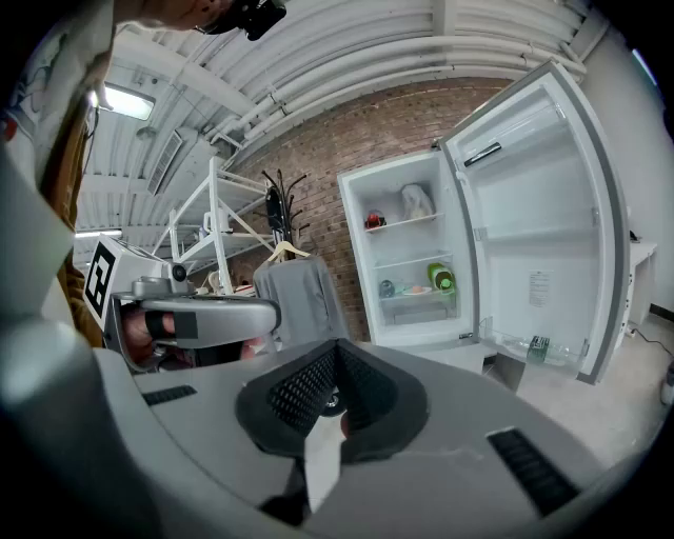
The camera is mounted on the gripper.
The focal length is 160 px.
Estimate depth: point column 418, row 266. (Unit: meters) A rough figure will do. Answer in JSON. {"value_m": 0.99}
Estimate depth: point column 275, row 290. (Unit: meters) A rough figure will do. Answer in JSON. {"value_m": 0.90}
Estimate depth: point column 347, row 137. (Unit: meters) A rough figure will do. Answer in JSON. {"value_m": 1.15}
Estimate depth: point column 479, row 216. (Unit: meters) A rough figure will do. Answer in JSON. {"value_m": 0.40}
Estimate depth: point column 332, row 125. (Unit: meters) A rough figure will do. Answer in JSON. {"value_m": 1.18}
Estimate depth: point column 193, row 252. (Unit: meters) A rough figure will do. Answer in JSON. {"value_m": 1.04}
